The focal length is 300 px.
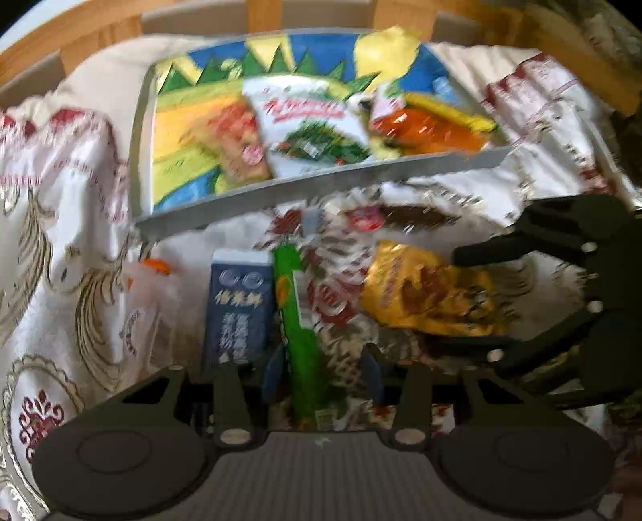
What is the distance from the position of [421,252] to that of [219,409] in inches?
6.71

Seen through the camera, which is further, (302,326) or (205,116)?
(205,116)

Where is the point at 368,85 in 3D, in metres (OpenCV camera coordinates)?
(0.052, -0.226, 0.293)

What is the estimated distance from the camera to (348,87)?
0.944ft

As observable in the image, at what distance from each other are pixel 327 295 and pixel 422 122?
18.5 centimetres

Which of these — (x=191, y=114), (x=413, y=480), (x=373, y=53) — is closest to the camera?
(x=413, y=480)

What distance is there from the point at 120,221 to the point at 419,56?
0.402 metres

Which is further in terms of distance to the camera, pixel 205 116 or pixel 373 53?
pixel 373 53

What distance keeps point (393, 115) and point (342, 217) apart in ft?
0.381

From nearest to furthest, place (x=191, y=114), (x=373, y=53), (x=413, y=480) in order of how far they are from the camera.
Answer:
1. (x=413, y=480)
2. (x=191, y=114)
3. (x=373, y=53)

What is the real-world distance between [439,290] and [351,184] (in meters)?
0.106

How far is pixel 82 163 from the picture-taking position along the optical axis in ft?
0.540

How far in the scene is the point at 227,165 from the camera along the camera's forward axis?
20.3 cm

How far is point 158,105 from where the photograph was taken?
25.4cm

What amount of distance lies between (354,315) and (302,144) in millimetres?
140

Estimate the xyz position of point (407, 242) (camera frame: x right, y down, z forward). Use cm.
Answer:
(6.0, -2.6, 20.7)

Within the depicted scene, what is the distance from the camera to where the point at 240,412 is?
2.66 inches

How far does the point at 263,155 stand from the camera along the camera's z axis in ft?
0.677

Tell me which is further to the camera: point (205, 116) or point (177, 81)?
point (177, 81)

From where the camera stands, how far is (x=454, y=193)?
0.238m

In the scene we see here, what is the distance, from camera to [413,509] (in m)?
0.037

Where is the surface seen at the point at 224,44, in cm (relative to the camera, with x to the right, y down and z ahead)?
(-12.2, -29.0, 26.7)

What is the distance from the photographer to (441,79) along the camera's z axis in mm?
287
